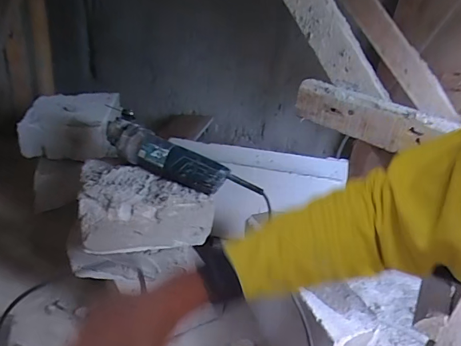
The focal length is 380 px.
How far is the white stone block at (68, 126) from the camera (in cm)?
108.2
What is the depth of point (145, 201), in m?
0.719
